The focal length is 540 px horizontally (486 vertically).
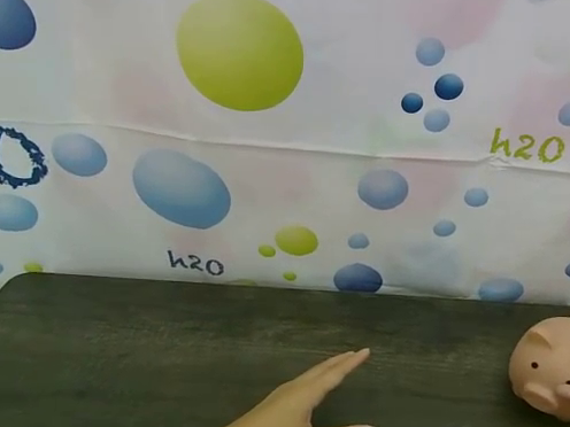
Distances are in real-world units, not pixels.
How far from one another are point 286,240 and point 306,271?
6.6 cm

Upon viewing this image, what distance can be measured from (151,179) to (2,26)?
0.222m

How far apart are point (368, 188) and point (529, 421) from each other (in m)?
0.332

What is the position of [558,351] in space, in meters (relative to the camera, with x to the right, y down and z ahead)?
(0.270, 0.152, 0.501)

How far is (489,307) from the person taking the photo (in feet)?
2.282

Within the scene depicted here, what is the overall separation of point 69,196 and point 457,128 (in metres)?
0.483

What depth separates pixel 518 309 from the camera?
0.692m

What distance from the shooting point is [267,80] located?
0.552 m

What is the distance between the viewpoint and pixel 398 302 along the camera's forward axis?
0.712 meters

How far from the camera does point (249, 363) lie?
63.9 centimetres

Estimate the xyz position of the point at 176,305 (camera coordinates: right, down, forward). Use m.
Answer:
(-0.137, 0.132, 0.728)

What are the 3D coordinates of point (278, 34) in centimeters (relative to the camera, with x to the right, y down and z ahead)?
(-0.5, -18.8, 52.0)

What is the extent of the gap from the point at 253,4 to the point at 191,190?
0.264m

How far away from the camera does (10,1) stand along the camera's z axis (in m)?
0.565

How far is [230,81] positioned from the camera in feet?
1.835

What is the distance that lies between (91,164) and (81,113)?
0.251 feet

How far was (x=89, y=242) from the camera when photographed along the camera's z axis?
771mm

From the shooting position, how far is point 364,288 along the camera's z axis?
2.420ft
